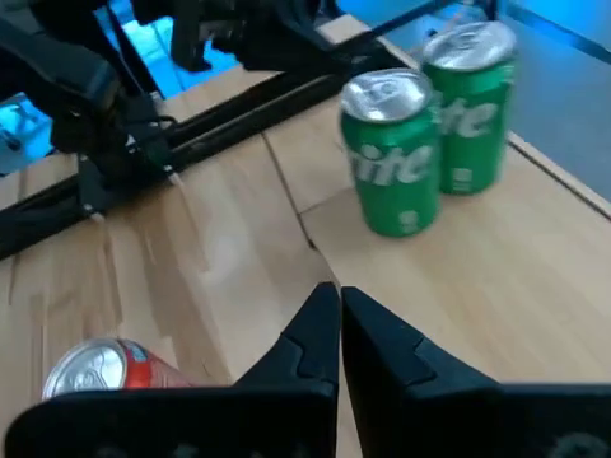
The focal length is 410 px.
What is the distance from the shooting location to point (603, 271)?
0.283m

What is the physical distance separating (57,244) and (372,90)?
0.450 metres

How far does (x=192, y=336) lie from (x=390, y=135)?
0.264m

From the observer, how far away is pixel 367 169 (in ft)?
0.919

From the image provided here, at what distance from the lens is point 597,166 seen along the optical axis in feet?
4.579

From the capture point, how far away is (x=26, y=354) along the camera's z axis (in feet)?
1.393

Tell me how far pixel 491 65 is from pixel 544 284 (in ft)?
0.508

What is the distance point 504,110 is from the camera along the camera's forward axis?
279mm

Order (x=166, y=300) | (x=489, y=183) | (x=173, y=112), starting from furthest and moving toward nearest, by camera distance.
(x=173, y=112), (x=166, y=300), (x=489, y=183)

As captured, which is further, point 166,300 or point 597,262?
point 166,300

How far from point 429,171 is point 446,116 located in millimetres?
39

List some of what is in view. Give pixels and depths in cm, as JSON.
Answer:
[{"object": "green cans", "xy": [434, 121], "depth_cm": 25.9}]

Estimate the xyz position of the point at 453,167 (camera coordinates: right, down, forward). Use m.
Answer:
(0.114, -0.048, 0.316)

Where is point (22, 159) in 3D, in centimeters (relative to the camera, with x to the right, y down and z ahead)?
(-160.9, -39.4, 233.2)

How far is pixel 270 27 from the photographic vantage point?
31.2 cm

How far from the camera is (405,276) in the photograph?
0.320m

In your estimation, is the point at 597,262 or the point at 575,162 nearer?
the point at 597,262

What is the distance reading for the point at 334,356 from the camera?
0.067 meters
